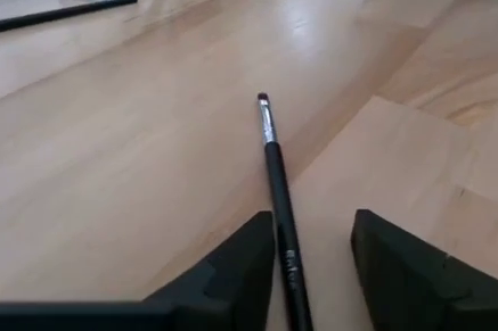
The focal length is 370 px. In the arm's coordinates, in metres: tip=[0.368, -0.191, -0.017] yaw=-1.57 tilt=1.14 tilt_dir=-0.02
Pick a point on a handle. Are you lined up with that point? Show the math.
Handle: at (288, 265)
Going straight down, the gripper lands at: (316, 239)
Gap right in the picture ≈ -0.009 m
Gap up in the picture ≈ -0.012 m
Picture right, in the arm's axes = (cos(yaw), sin(yaw)) = (cos(-1.57), sin(-1.57)) = (0.001, -1.000)
Picture up, in the arm's axes = (-sin(yaw), cos(yaw)) = (1.000, 0.001)
Move = gap right × picture right + gap up × picture up = -0.009 × (0.001, -1.000) + (-0.012) × (1.000, 0.001) = (-0.012, 0.009) m
New position = tip + move = (0.368, -0.191) + (-0.012, 0.009) = (0.356, -0.182) m
Distance to move = √((-0.012)² + 0.009²) = 0.015 m
Lined up (within 0.02 m)? 0.015 < 0.02, so yes
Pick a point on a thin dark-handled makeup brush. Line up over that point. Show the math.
Thin dark-handled makeup brush: at (279, 187)
Going straight down, the gripper lands at: (316, 239)
Gap right in the picture ≈ -0.011 m
Gap up in the picture ≈ 0.016 m
Picture right, in the arm's axes = (cos(yaw), sin(yaw)) = (cos(-1.57), sin(-1.57)) = (0.001, -1.000)
Picture up, in the arm's axes = (-sin(yaw), cos(yaw)) = (1.000, 0.001)
Move = gap right × picture right + gap up × picture up = -0.011 × (0.001, -1.000) + 0.016 × (1.000, 0.001) = (0.016, 0.011) m
New position = tip + move = (0.368, -0.191) + (0.016, 0.011) = (0.384, -0.180) m
Distance to move = √(0.016² + 0.011²) = 0.019 m
Already lined up (within 0.02 m)? 0.019 < 0.02, so yes
